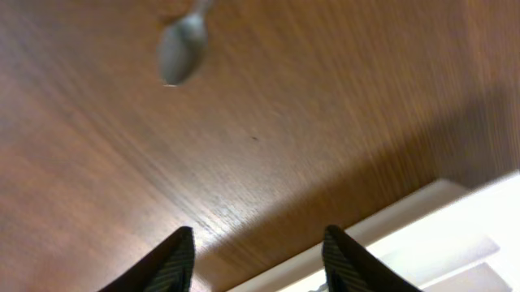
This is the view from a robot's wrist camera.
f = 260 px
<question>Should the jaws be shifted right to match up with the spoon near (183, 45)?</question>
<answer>No.</answer>
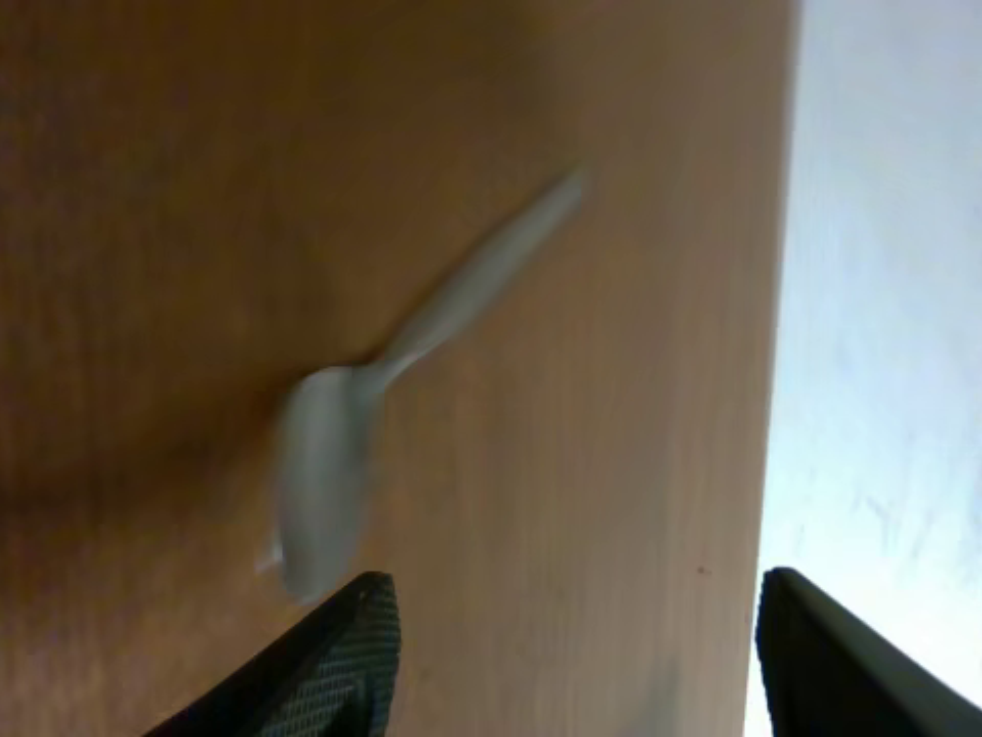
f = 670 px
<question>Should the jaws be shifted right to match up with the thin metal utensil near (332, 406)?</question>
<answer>No.</answer>
